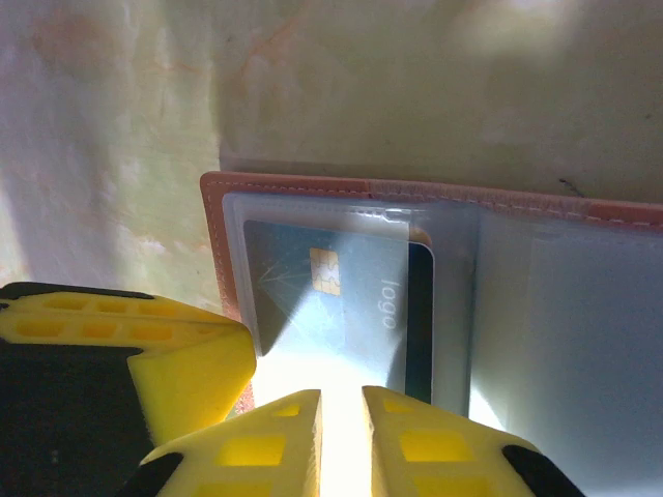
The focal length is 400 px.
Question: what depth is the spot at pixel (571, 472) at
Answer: ~75 millimeters

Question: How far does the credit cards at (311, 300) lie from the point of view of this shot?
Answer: ~100 millimeters

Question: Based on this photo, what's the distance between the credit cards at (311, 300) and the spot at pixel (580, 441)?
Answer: ~61 millimeters

